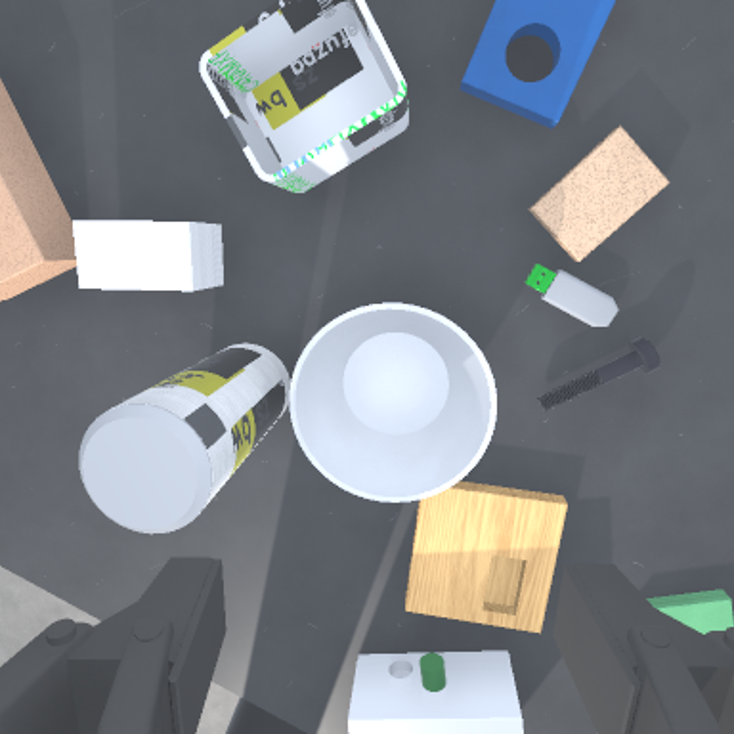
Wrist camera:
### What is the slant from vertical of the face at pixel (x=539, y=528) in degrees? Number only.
90

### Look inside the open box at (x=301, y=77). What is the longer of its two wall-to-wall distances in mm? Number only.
70

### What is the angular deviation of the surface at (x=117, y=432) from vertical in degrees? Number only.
89

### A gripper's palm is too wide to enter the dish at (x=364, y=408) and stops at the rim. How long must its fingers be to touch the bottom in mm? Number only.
45

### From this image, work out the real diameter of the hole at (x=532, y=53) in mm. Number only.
26

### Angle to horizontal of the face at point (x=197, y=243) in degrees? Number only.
88

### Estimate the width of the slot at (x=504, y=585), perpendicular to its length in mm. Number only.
20

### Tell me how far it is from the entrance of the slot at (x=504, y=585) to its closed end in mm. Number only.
9

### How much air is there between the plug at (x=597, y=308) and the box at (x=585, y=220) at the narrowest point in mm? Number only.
8

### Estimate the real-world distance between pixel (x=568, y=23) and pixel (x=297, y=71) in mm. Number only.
136

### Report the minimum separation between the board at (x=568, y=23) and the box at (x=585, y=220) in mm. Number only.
22

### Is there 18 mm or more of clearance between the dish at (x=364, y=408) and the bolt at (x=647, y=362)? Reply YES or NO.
YES.

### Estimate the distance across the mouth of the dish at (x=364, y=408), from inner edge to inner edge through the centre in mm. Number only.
100

